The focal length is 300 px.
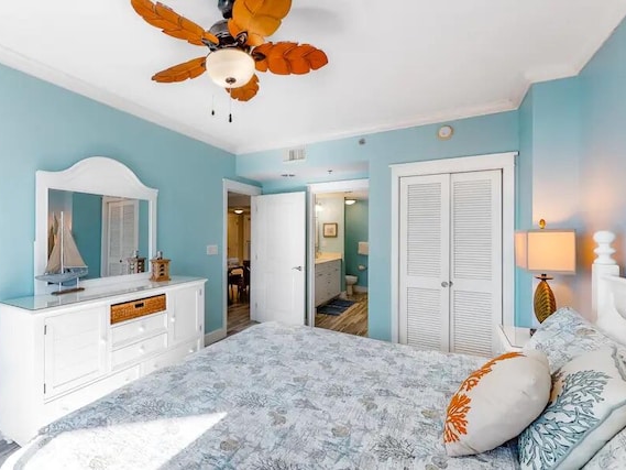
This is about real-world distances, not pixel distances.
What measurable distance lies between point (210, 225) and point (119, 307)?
1683 millimetres

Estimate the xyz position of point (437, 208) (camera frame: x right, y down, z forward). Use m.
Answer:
(1.29, -0.27, 3.08)

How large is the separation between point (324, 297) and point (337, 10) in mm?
4632

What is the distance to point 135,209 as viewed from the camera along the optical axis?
2911 millimetres

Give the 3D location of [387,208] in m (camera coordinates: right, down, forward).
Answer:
(0.83, -0.29, 3.29)

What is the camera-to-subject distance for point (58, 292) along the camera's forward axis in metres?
2.26

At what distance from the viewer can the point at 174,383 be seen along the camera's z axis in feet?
4.56

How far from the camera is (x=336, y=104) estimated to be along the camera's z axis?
110 inches

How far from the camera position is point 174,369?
1541mm

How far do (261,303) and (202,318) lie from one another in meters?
1.63

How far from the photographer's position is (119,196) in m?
2.74

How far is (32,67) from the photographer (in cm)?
215

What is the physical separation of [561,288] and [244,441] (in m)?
2.39

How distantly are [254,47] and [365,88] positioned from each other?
1230 millimetres

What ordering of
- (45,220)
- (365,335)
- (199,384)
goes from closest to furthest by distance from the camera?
(199,384)
(45,220)
(365,335)

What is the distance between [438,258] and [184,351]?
2.65 m

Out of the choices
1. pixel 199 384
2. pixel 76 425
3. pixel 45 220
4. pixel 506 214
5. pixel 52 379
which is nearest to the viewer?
pixel 76 425

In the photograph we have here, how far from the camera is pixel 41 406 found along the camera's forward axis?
184 cm

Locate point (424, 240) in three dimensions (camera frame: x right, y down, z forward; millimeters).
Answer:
(1175, 59, 3142)

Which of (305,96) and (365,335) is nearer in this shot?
(305,96)

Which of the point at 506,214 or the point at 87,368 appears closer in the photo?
the point at 87,368

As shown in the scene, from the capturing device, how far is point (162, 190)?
3189mm
